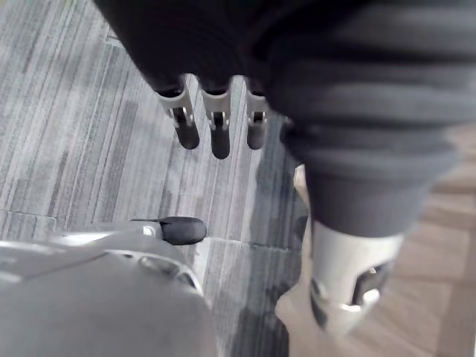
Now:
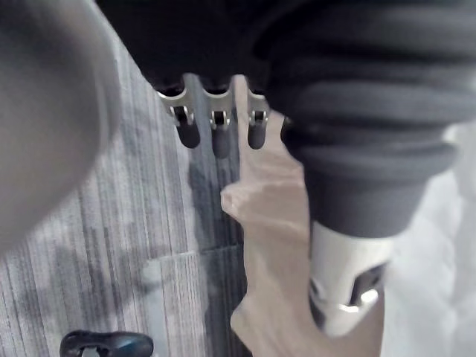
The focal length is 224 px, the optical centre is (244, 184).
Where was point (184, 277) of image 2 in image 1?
[230, 263]
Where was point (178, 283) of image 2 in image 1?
[223, 268]
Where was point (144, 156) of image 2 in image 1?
hidden
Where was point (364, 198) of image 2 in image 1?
on the gripper
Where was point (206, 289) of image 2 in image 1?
[247, 283]
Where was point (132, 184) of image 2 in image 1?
[211, 166]
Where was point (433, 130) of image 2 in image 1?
on the gripper
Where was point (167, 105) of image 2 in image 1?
on the gripper
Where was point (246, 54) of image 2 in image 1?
on the gripper
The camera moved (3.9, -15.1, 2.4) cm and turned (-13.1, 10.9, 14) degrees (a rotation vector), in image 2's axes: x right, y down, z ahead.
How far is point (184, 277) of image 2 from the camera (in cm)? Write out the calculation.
Match in image 1: (230, 263)
Lens distortion: small
Corrected for the turn = (230, 263) rotated by (13.1, -10.9, -14) degrees = (201, 216)
Shift in y = 216 - 277 = -61 px
Pixels from centre = 216 - 184 = 32 px
Depth = (focal length × move down - pixels from centre × move ahead) / shift = (224 × (-15.1) - 32 × 2.4) / (-61) = (-3382.4 - 76.8) / (-61) = -3459.2 / (-61) = 56.7 cm
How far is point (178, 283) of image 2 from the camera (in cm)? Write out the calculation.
Match in image 1: (223, 268)
Lens distortion: small
Corrected for the turn = (223, 268) rotated by (13.1, -10.9, -14) degrees = (196, 223)
Shift in y = 223 - 283 = -60 px
Pixels from centre = 223 - 184 = 39 px
Depth = (focal length × move down - pixels from centre × move ahead) / shift = (224 × (-15.1) - 39 × 2.4) / (-60) = (-3382.4 - 93.6) / (-60) = -3476 / (-60) = 57.9 cm
